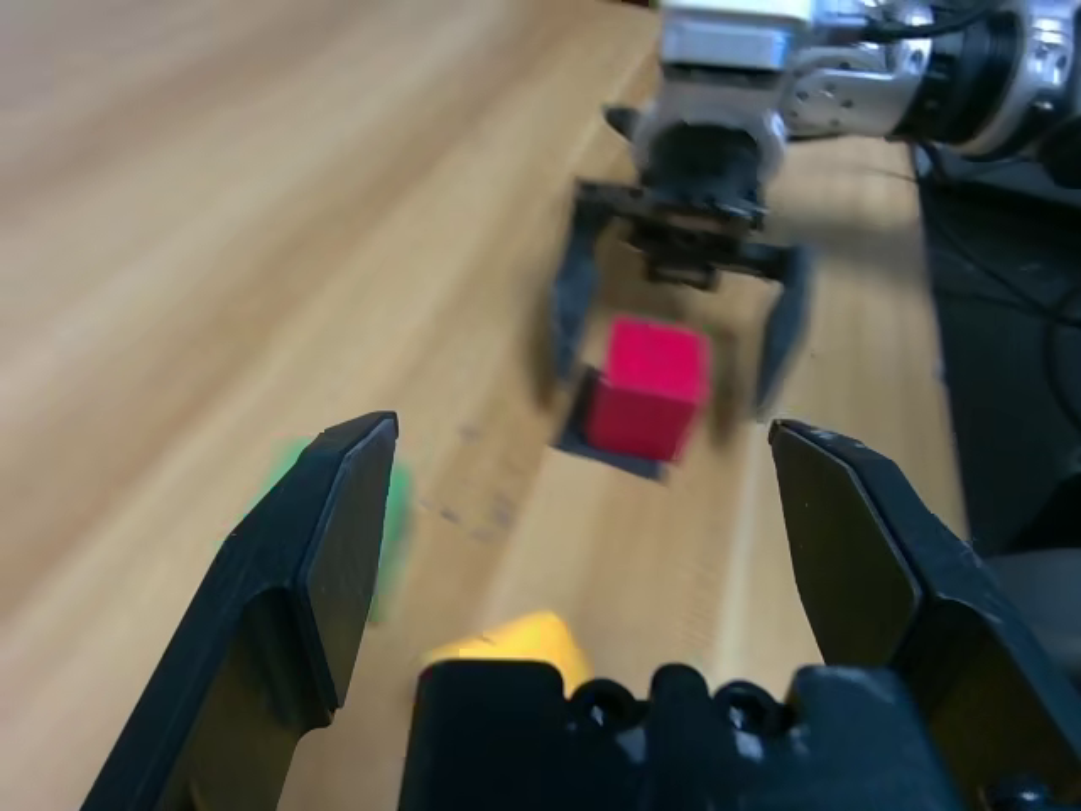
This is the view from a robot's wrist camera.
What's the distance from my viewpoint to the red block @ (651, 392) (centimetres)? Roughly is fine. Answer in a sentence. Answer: In camera coordinates, the red block @ (651, 392) has a depth of 25 cm.
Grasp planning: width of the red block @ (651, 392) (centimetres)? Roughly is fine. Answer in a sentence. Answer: Edge to edge, the red block @ (651, 392) spans 4 cm.
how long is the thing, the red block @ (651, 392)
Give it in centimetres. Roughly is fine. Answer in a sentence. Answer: End to end, the red block @ (651, 392) spans about 6 cm.
